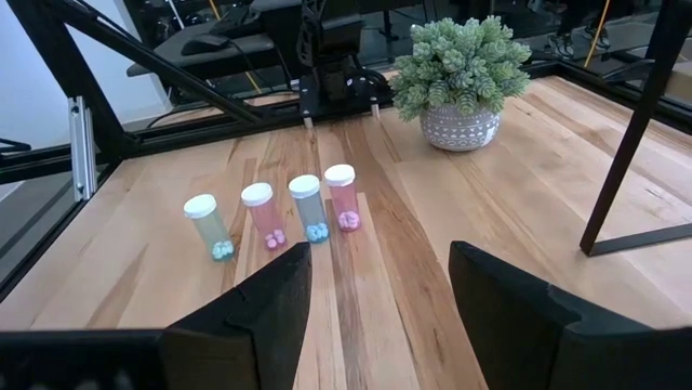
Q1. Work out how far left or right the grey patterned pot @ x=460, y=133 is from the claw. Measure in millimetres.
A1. Right 108 millimetres.

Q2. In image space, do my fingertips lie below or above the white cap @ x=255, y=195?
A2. Below.

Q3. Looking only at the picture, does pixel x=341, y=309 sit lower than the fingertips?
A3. Yes.

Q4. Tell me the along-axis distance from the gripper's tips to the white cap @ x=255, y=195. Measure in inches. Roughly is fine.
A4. 7 inches.

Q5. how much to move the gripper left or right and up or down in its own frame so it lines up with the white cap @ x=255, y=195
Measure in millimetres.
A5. Left 95 millimetres, down 51 millimetres.

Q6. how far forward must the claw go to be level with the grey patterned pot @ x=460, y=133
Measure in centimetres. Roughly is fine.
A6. 30 centimetres.

